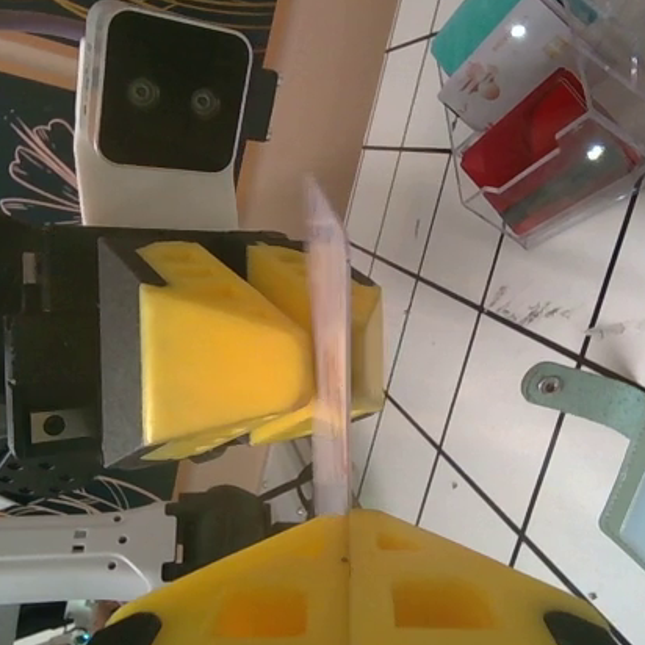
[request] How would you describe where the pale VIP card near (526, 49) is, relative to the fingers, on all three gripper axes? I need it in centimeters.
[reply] 9.0 to the right; 5.6 up; 26.0 forward
